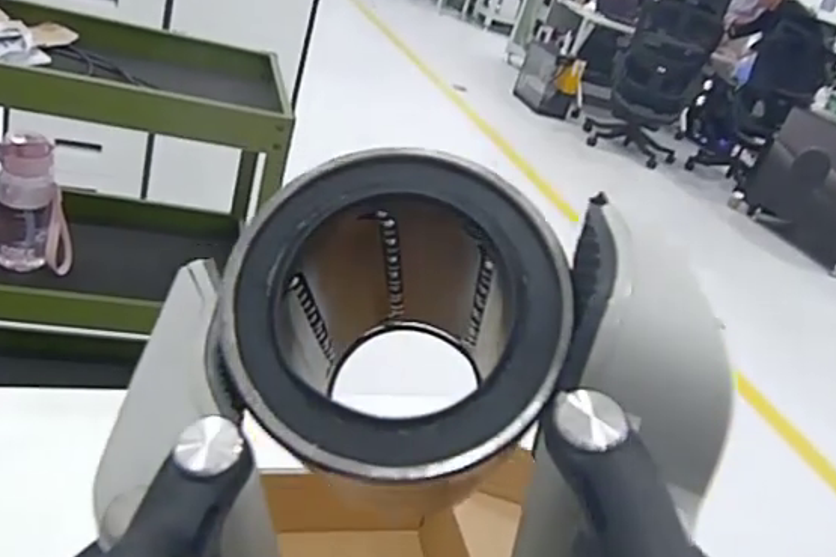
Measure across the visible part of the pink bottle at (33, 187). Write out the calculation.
True span ≈ 21.1 cm
Endpoints: (33, 134), (33, 270)
Span in the image = 270 − 134 = 136 px
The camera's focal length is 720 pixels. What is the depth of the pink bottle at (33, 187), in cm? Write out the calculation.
Distance = focal length × true span ÷ span in the image = 720 × 21.1 ÷ 136 = 111.7 cm
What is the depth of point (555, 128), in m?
4.111
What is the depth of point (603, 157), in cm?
388.7
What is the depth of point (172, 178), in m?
2.017
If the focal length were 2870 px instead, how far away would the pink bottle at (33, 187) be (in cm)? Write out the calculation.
Distance = focal length × true span ÷ span in the image = 2870 × 21.1 ÷ 136 = 445.3 cm
